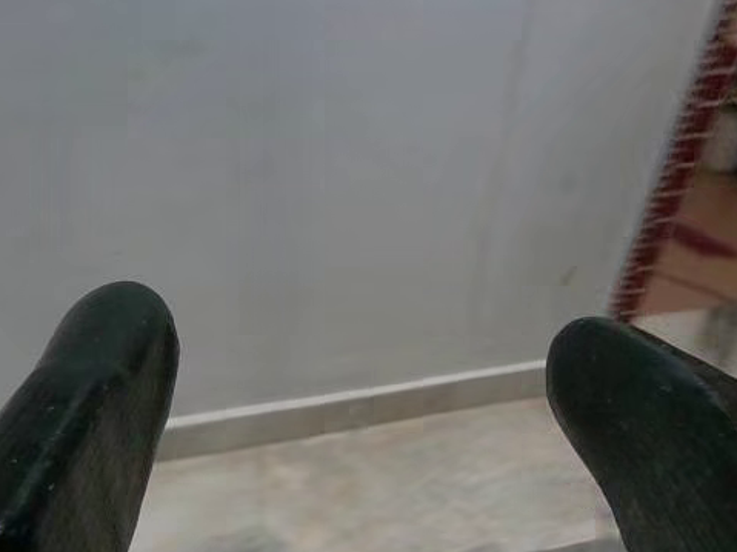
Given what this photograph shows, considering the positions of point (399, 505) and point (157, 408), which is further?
point (399, 505)

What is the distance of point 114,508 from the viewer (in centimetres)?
7.1

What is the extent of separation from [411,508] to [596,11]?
773 millimetres

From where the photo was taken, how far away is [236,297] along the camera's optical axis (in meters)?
0.92

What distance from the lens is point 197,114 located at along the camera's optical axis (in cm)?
80.3

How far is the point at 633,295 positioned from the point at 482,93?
51.2 centimetres

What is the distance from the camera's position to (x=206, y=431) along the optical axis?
101.9cm

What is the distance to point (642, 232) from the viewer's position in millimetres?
1085

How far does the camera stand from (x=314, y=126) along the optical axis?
2.771 ft

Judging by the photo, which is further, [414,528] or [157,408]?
[414,528]

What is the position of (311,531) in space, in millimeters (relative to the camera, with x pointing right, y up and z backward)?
(-88, -392, -939)

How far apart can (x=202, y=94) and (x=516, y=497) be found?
781 mm

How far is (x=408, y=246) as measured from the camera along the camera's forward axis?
0.97 meters

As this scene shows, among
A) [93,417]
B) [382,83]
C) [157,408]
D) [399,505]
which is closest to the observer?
[93,417]

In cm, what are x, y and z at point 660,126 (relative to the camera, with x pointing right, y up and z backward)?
(44.7, 22.8, -100.4)

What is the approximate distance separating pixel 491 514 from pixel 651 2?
0.78 meters

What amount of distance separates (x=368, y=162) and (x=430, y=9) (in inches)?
8.16

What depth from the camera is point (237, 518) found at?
3.099 ft

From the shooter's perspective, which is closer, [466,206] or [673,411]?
[673,411]

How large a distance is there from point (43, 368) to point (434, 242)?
921mm

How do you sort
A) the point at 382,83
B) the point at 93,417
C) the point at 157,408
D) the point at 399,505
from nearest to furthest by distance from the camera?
1. the point at 93,417
2. the point at 157,408
3. the point at 382,83
4. the point at 399,505

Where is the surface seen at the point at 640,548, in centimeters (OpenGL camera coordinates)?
(3.5, -3.6, -8.2)

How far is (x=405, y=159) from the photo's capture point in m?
0.90
